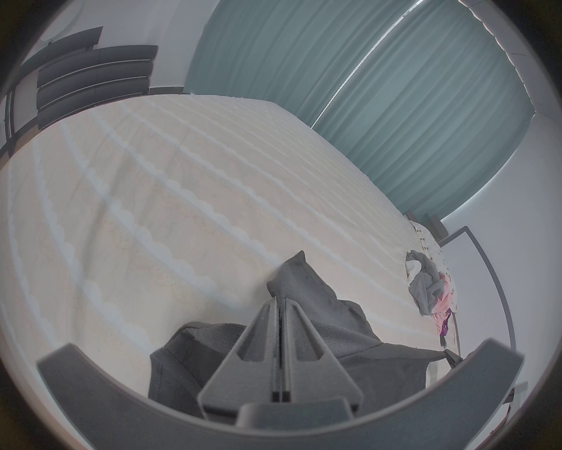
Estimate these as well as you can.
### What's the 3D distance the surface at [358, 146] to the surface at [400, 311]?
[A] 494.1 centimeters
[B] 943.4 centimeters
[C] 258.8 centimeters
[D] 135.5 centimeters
D

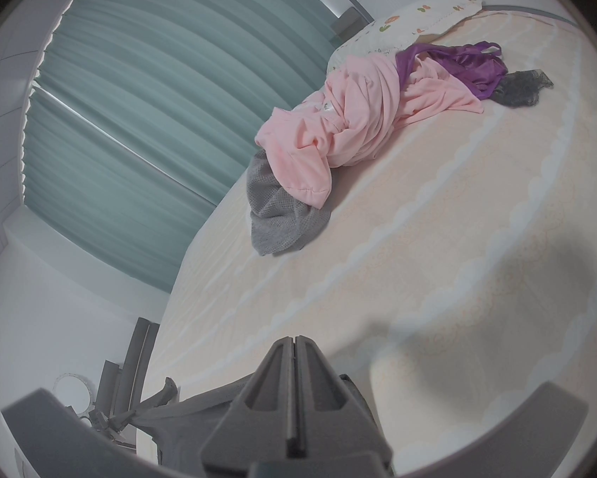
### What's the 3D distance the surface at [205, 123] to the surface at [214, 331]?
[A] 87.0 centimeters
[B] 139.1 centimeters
B

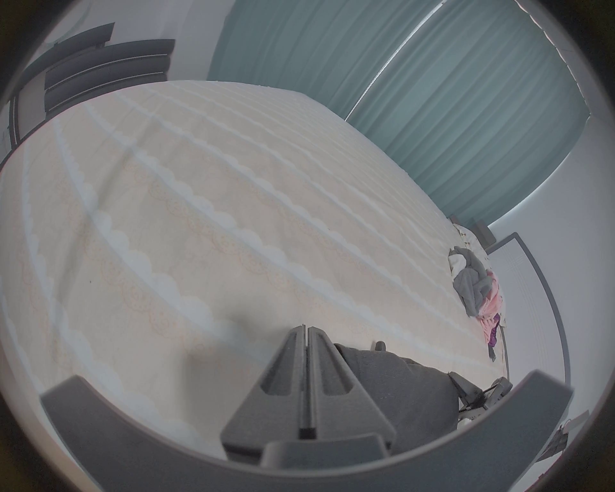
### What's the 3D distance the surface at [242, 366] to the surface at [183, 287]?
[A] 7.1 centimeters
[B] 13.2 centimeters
A

